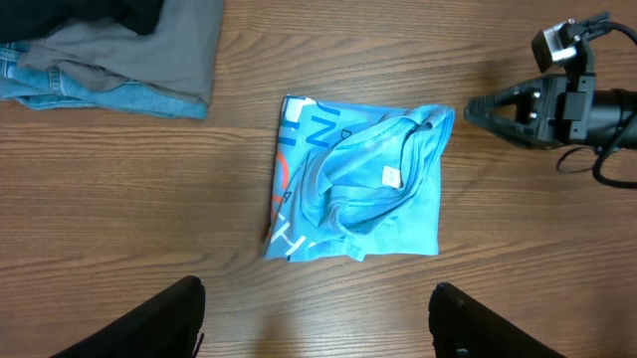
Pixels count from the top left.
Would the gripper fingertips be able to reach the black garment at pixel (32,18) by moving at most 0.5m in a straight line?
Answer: yes
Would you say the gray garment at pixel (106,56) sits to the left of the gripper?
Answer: yes
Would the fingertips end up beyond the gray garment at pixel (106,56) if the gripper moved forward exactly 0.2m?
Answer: no
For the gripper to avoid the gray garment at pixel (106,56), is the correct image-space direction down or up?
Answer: down
